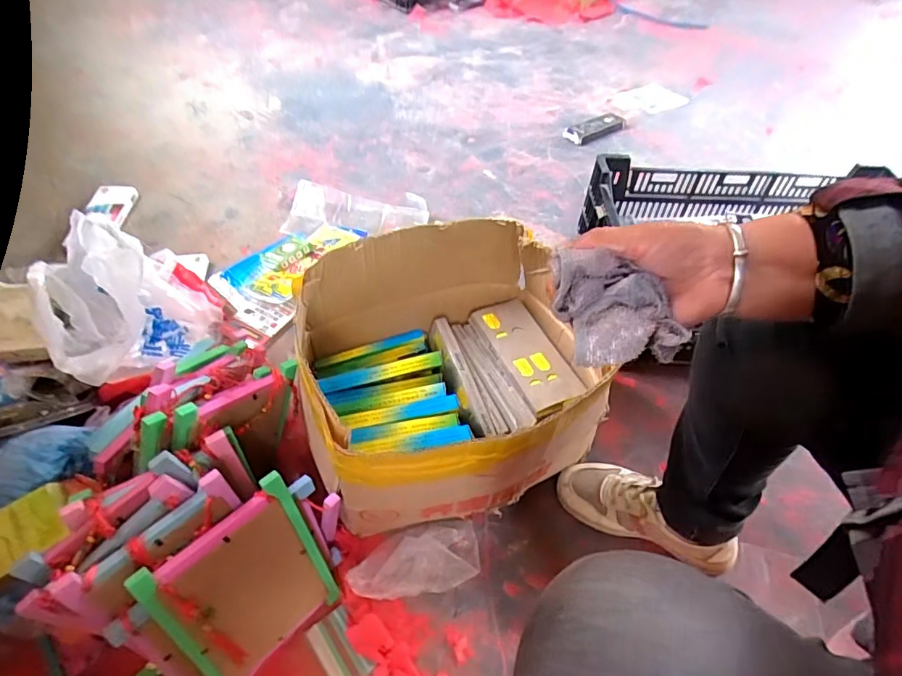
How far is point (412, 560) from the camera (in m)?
0.604
